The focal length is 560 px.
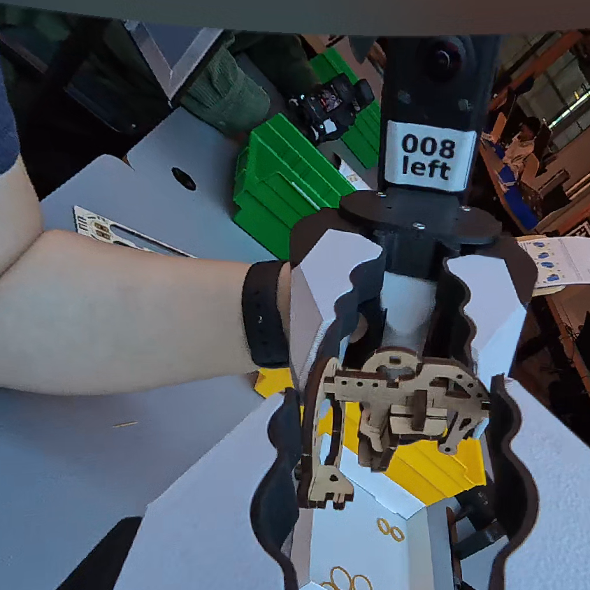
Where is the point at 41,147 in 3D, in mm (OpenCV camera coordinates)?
(-346, -191, 971)

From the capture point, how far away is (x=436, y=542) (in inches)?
25.63

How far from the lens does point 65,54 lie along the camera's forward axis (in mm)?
790

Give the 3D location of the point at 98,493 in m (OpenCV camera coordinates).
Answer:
(-0.136, 0.142, 0.408)

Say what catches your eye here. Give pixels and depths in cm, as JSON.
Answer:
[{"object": "white box", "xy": [369, 565], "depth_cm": 53.5}]

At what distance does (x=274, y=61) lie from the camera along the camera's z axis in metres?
1.20

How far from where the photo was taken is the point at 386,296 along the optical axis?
0.25 m

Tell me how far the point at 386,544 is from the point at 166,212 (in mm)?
460

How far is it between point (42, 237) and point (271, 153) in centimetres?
61.0

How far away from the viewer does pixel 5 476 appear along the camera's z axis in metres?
0.38

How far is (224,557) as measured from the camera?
80mm

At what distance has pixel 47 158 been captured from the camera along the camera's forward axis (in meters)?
0.97

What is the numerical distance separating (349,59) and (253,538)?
4.890ft

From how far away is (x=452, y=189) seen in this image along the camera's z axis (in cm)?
27.8
